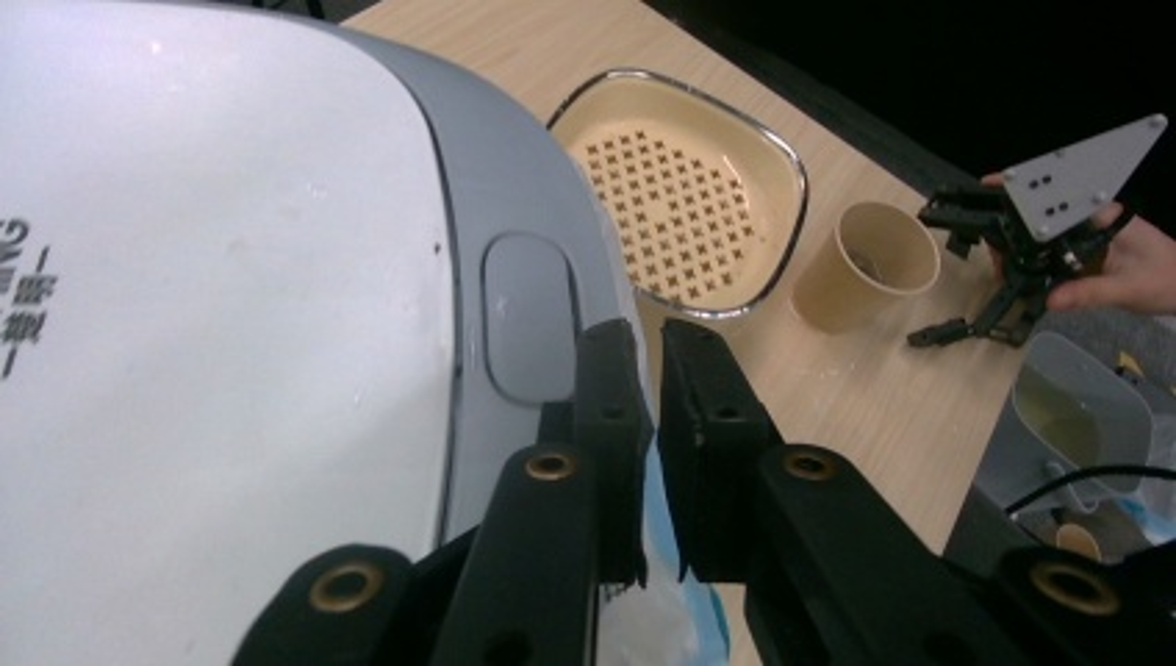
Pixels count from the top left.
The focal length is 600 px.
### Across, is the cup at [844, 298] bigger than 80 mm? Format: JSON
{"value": false}

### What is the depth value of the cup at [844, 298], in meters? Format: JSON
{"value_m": 0.401}

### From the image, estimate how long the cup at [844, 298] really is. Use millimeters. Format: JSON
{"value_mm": 97}

